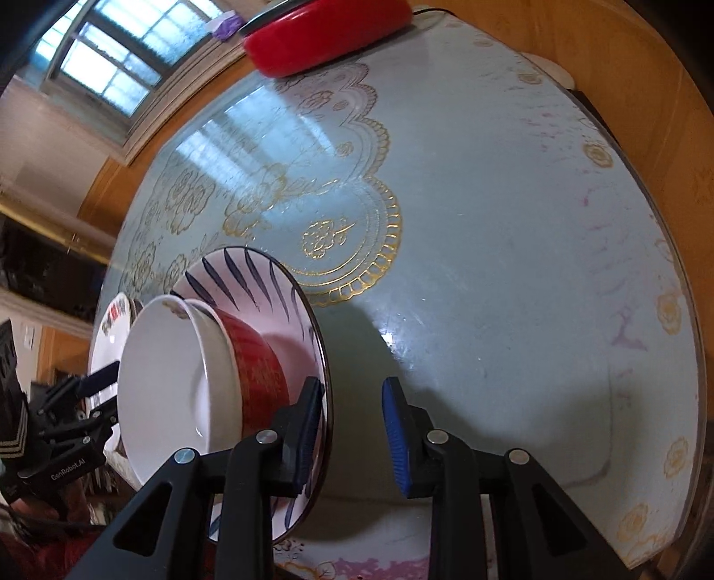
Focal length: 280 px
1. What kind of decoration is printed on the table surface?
It has gold flowers and scalloped, lace-like borders.
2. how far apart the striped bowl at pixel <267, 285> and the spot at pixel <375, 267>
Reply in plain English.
Somewhere around 6.8 cm.
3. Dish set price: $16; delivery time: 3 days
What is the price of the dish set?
The dish set costs $16.
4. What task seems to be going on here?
A gripper seems to be picking up or placing stacked bowls on the table.
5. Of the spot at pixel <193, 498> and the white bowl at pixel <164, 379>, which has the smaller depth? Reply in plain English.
The spot at pixel <193, 498> is in front.
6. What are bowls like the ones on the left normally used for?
Holding and serving food
